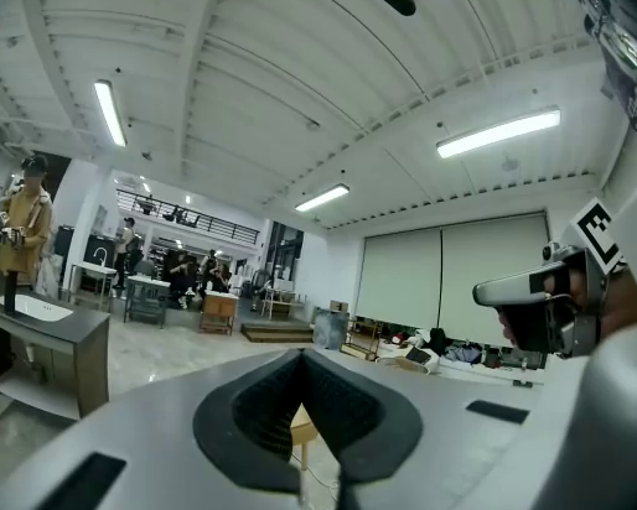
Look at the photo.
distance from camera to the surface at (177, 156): 2.1 m.
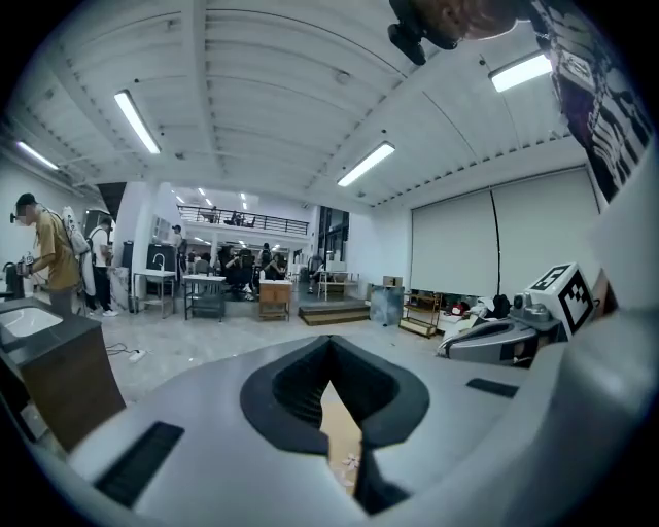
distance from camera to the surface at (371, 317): 3.2 m.
